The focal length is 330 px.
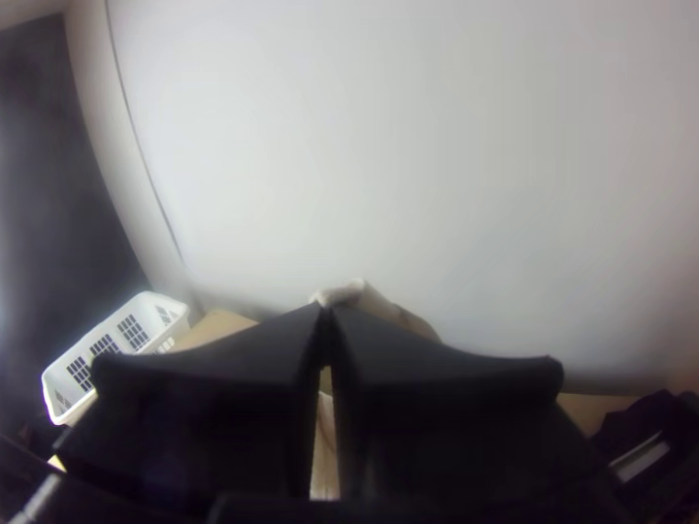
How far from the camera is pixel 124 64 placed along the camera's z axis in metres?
0.77

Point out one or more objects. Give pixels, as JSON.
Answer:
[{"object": "t-shirt", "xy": [342, 293]}]

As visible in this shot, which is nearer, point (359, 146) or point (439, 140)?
point (439, 140)

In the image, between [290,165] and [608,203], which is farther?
[290,165]

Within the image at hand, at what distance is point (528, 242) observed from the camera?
20.07 inches

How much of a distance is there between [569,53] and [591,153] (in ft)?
0.49

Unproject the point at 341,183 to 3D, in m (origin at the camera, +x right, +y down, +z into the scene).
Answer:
(-0.015, -0.151, 0.636)

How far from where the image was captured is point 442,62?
42.1cm

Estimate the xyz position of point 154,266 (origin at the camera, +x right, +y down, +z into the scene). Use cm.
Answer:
(-93.5, 4.3, 141.9)

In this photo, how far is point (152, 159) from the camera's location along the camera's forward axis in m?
0.94

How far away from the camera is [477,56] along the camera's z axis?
1.281 feet

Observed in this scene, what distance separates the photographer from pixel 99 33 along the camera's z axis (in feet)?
2.44

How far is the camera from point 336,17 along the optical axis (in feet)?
1.47

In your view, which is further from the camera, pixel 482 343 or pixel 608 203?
pixel 482 343

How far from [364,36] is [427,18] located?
11.1cm

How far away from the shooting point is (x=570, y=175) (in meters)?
0.42

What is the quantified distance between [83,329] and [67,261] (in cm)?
36.2

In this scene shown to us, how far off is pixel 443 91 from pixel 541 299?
1.347 ft
